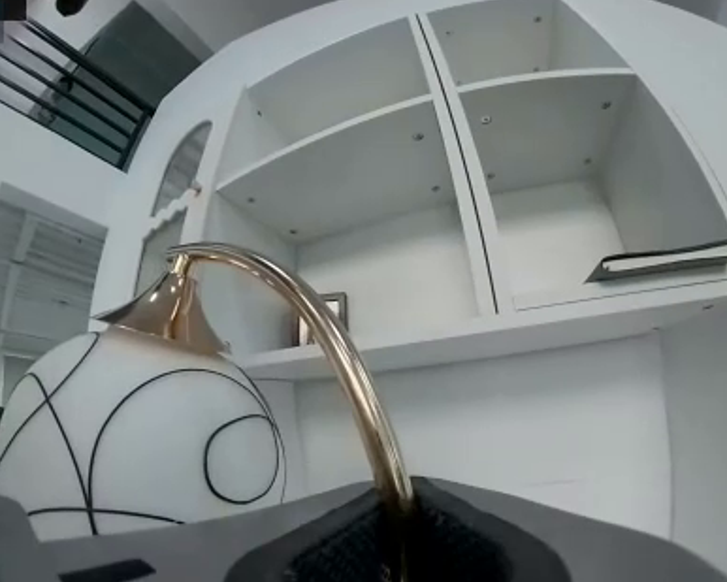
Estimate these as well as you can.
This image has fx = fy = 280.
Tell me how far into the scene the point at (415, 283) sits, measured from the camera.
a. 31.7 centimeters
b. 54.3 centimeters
b. 54.3 centimeters
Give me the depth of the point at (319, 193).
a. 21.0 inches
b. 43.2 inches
a. 21.0 inches
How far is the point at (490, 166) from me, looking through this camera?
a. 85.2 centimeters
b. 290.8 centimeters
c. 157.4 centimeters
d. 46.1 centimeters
d. 46.1 centimeters
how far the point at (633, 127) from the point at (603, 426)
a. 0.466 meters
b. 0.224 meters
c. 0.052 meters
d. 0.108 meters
a. 0.466 meters
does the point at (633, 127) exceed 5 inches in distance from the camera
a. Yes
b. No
a. Yes
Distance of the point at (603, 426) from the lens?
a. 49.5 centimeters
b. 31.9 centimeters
b. 31.9 centimeters
